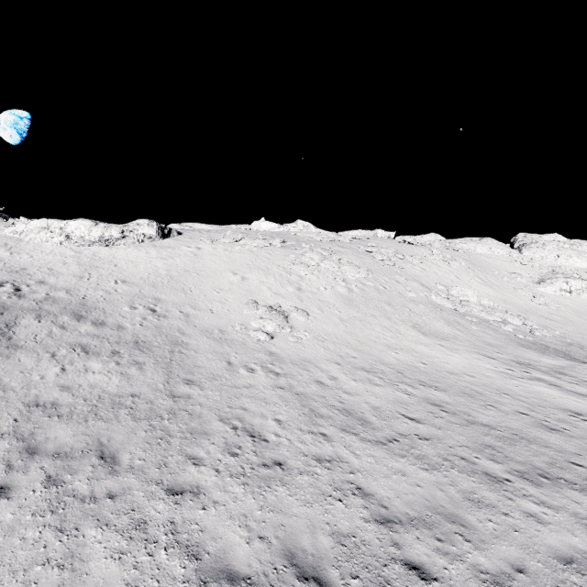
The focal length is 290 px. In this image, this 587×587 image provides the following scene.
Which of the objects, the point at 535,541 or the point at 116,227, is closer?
the point at 535,541

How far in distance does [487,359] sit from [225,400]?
16743mm

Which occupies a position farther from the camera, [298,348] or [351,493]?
[298,348]

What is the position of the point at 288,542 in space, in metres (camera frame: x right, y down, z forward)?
(-0.11, 5.40, 6.37)

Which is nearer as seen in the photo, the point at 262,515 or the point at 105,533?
the point at 105,533

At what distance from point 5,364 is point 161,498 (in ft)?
28.3

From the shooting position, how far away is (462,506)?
7887mm

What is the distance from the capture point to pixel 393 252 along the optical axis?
3744 centimetres

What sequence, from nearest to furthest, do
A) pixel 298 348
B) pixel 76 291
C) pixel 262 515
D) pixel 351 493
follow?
pixel 262 515 → pixel 351 493 → pixel 298 348 → pixel 76 291

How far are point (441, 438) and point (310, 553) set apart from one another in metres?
6.63

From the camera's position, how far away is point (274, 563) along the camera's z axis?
5930mm

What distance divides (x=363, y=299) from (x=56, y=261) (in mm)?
24621

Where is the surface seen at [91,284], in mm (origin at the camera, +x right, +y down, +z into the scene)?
(-13491, -581, 19578)

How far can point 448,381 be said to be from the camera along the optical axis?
15.3 metres

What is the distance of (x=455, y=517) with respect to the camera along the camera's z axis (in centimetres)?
753

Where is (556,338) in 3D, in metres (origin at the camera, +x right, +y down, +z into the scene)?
(22.63, 3.91, 25.28)

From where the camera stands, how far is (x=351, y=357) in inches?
643

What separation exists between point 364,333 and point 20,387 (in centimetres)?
1683

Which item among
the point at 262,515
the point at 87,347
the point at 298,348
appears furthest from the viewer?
the point at 298,348

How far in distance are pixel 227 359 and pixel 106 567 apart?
885 cm

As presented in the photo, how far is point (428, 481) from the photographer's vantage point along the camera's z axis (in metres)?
8.58

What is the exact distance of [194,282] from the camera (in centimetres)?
2272

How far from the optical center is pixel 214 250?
99.2ft
